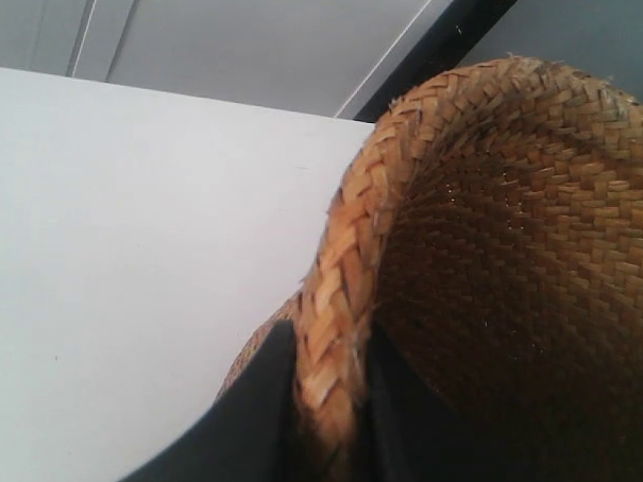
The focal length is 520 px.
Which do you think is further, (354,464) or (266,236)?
(266,236)

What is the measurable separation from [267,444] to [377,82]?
111.1 centimetres

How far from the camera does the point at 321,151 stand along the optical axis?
0.524 metres

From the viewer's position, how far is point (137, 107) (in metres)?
0.424

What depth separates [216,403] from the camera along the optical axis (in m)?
0.083

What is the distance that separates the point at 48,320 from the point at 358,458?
0.268 metres

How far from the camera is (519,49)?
116.1cm

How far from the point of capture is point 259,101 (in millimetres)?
1051

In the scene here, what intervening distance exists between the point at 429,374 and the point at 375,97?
3.182 feet

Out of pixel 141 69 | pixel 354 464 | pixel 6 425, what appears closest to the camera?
pixel 354 464

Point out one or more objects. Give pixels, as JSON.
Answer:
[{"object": "basket", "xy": [511, 255]}]

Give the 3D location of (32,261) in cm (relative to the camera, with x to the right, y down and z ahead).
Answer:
(-17.1, 1.2, 31.2)

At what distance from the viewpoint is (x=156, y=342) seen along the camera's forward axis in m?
0.326

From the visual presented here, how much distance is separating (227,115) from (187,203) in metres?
0.120

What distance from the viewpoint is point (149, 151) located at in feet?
1.331

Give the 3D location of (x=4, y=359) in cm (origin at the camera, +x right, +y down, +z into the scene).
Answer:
(-16.5, 6.2, 27.7)

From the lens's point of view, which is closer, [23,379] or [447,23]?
[23,379]

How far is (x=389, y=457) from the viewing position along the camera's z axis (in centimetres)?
7.1
